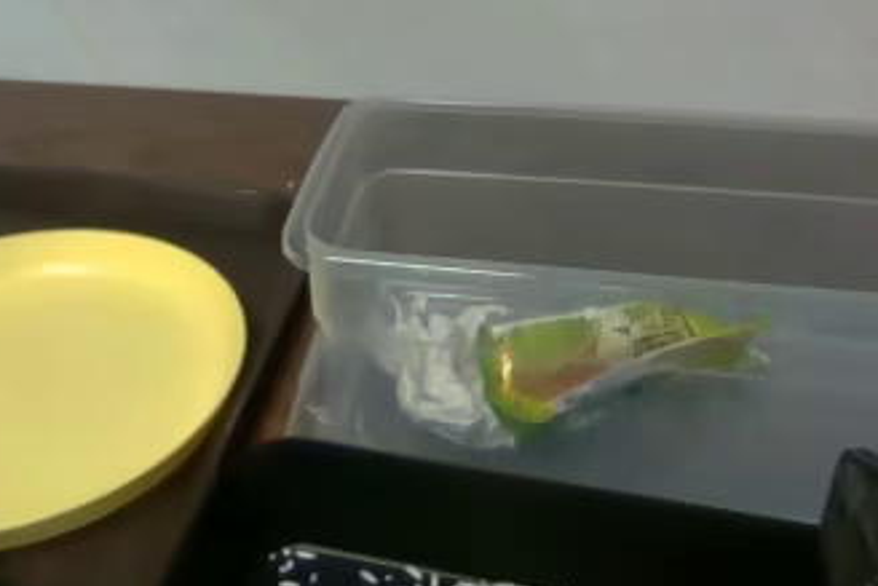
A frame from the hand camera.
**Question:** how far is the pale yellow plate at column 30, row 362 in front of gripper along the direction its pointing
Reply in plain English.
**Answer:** Projected onto the approach axis, the distance from the fingertips to the pale yellow plate at column 30, row 362 comes to 23.5 centimetres.

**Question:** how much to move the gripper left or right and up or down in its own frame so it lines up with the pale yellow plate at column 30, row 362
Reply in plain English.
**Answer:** In gripper coordinates, pointing the fingers straight at the pale yellow plate at column 30, row 362 calls for a shift of 14.8 centimetres to the left and 13.7 centimetres down.

